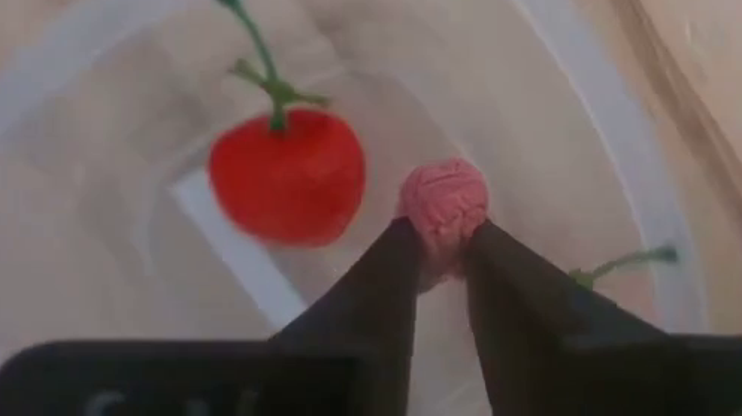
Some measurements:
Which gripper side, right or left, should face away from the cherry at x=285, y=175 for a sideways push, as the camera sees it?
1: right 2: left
1
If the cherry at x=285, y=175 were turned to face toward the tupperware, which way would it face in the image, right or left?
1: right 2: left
2
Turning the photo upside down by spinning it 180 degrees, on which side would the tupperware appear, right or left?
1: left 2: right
2
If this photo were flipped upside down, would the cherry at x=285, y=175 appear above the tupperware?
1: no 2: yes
2
